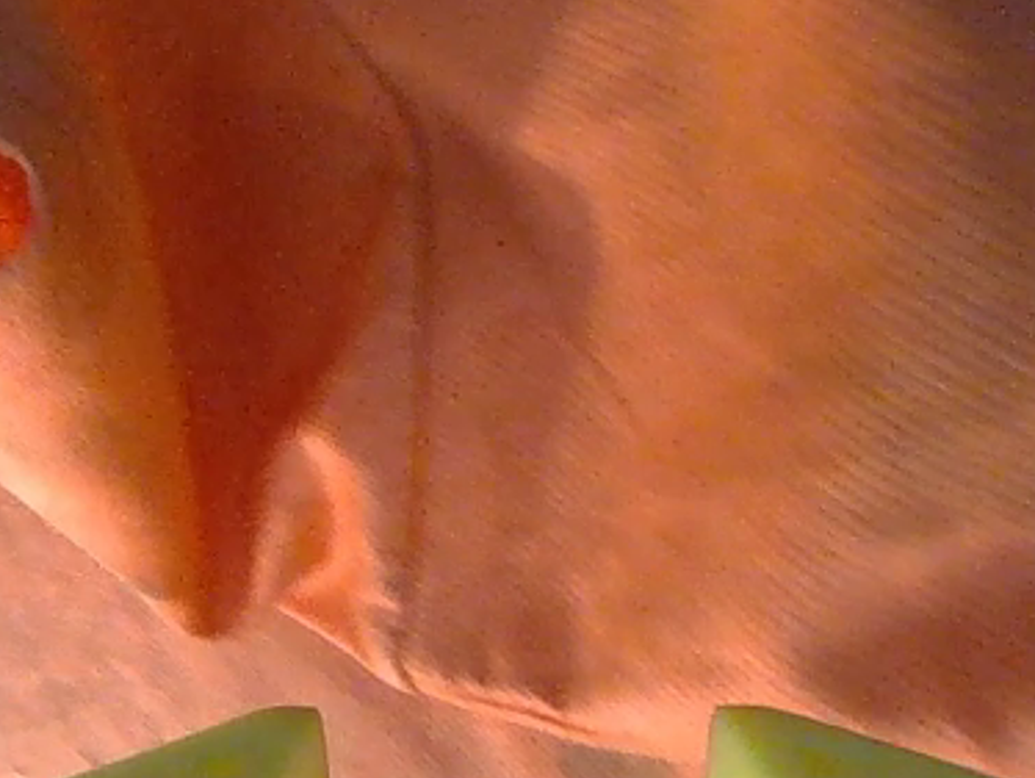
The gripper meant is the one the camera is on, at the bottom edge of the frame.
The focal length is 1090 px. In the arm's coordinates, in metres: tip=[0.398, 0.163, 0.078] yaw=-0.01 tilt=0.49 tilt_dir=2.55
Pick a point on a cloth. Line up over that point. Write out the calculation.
Cloth: at (510, 209)
Going straight down, the gripper lands at: (672, 561)
Gap right in the image: about -0.025 m
Gap up in the image: about 0.044 m
Image right, in the arm's axes = (cos(yaw), sin(yaw)) = (cos(-0.01), sin(-0.01)) = (1.000, -0.010)
Image up, in the arm's axes = (-sin(yaw), cos(yaw)) = (0.010, 1.000)
Move = gap right * image right + gap up * image up = -0.025 * (1.000, -0.010) + 0.044 * (0.010, 1.000) = (-0.025, 0.044) m
New position = tip + move = (0.398, 0.163) + (-0.025, 0.044) = (0.373, 0.207) m
Length of the move = sqrt((-0.025)^2 + 0.044^2) = 0.051 m
Lined up to begin with (within 0.02 m)? 0.051 >= 0.02, so no
